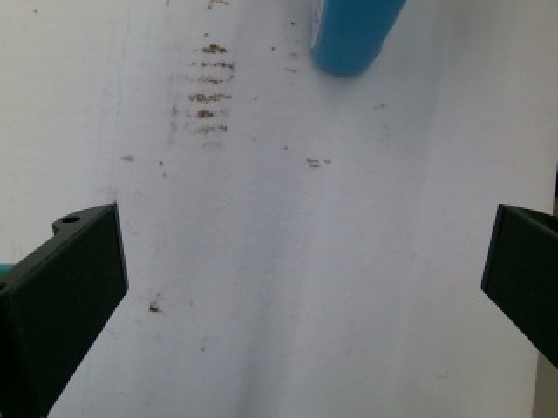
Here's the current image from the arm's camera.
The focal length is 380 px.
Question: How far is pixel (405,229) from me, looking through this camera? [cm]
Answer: 25.4 cm.

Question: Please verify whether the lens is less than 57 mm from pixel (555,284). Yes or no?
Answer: No.

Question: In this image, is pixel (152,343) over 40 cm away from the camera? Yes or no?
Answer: No.

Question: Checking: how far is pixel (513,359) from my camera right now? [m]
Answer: 0.252 m.

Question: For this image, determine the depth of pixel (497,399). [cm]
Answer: 25.1 cm.

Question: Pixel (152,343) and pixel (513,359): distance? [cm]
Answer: 24.0 cm.

